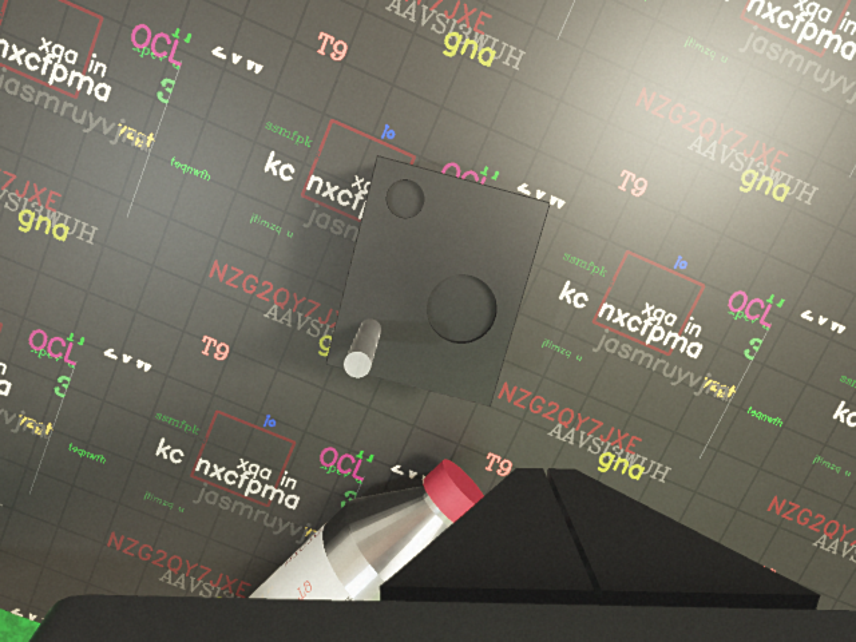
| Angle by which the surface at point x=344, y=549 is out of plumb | 41° |
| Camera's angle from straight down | 11° |
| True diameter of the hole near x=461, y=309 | 3 cm |
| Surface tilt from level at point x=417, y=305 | 0° |
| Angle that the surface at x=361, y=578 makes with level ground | 21° |
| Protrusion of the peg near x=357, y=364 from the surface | 6 cm |
